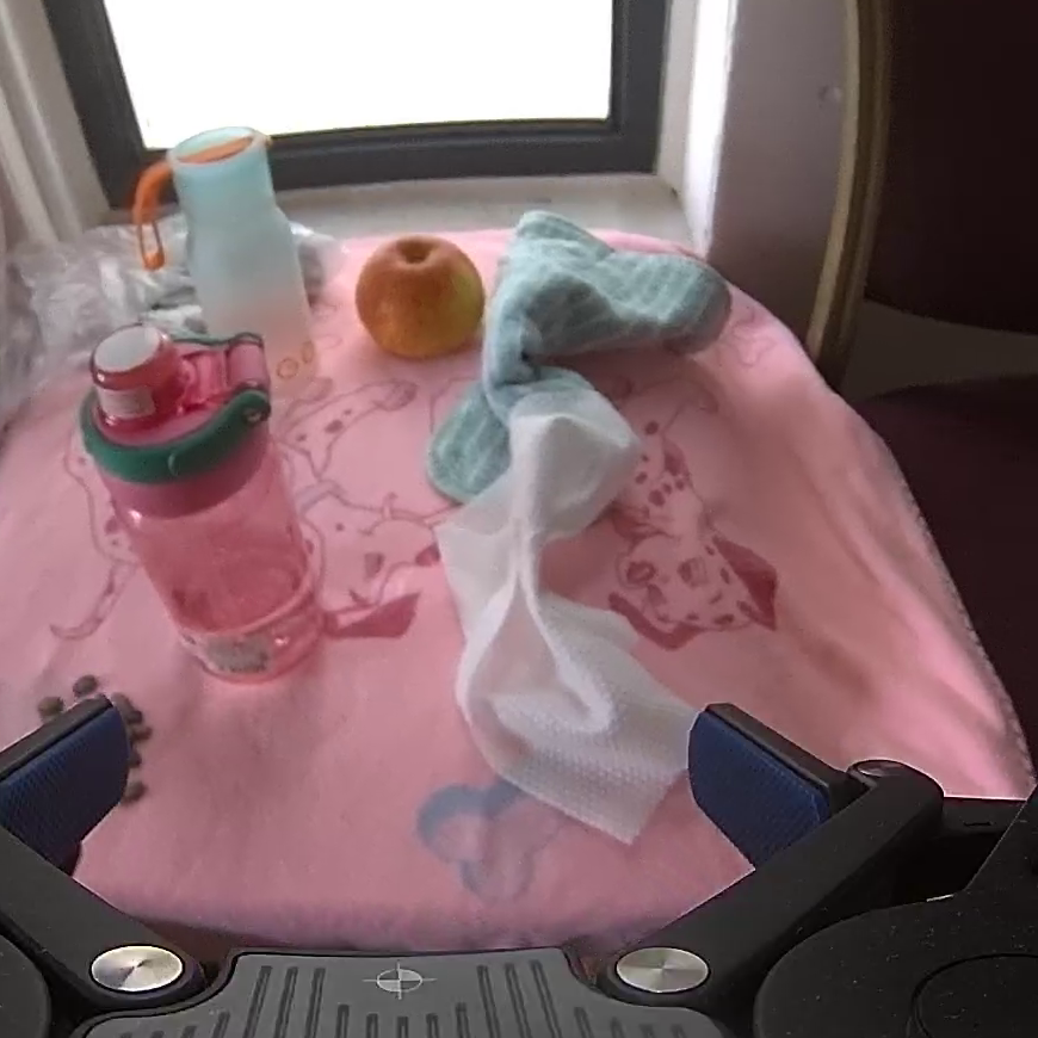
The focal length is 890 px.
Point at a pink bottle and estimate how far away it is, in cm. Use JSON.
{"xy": [174, 421], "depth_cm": 30.9}
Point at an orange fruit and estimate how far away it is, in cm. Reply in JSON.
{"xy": [420, 286], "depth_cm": 52.6}
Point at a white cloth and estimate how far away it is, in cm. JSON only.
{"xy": [566, 712], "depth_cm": 38.0}
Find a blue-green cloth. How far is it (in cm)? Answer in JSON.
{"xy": [572, 292], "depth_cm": 49.6}
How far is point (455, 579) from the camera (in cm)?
44.4
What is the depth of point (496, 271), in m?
0.54
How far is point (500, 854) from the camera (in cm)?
35.7
